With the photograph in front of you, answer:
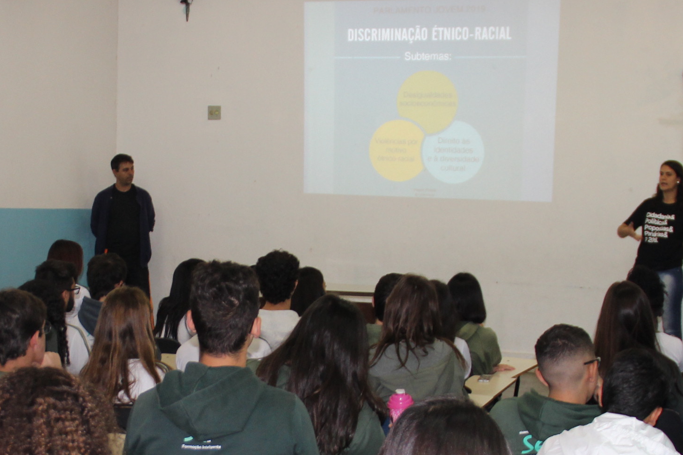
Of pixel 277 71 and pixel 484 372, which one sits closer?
pixel 484 372

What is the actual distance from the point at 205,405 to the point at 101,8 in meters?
7.65

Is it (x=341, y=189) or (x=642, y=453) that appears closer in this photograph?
(x=642, y=453)

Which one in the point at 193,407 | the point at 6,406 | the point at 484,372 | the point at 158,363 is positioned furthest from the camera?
the point at 484,372

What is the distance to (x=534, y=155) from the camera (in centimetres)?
850

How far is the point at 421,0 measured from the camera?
8.80m

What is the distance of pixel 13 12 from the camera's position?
8186mm

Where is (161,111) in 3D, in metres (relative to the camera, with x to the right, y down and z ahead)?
(-1.67, -1.06, 9.52)

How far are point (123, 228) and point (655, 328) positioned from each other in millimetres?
5649

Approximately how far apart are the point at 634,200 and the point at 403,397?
538 cm

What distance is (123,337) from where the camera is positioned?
135 inches

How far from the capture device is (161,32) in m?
9.54

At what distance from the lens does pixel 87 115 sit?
918cm

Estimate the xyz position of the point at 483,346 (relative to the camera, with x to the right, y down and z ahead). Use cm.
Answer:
(65, 55, 467)

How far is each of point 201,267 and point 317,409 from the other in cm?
55

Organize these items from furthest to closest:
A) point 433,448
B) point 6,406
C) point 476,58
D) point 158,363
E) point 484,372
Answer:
1. point 476,58
2. point 484,372
3. point 158,363
4. point 6,406
5. point 433,448

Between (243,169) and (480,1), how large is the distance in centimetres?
250

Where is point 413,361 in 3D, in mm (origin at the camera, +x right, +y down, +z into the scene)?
(257, 483, 3604)

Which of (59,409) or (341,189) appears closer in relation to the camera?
(59,409)

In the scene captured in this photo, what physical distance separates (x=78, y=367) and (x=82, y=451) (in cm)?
258

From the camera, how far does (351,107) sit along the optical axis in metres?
8.93

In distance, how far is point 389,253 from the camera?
882cm

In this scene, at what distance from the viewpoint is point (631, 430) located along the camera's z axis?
8.02ft
